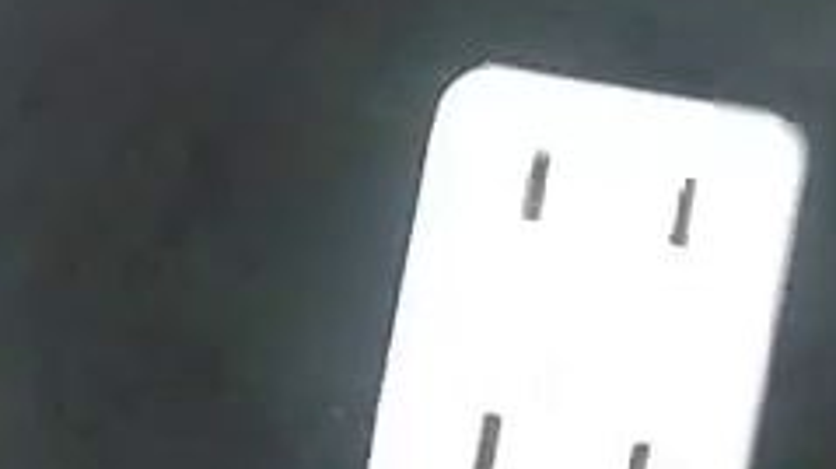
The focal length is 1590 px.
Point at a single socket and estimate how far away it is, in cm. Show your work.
Position in the image: (582, 383)
Edges: (380, 398), (748, 468)
Span in pixels = sqrt((748 - 380)**2 + (468 - 398)**2) = 375 px
Physical span ~ 2.8 cm
Depth = focal length * physical span / span in pixels = 1590 * 2.8 / 375 = 11.9 cm
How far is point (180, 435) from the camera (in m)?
0.15
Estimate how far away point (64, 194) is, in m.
0.15
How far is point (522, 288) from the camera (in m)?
0.12
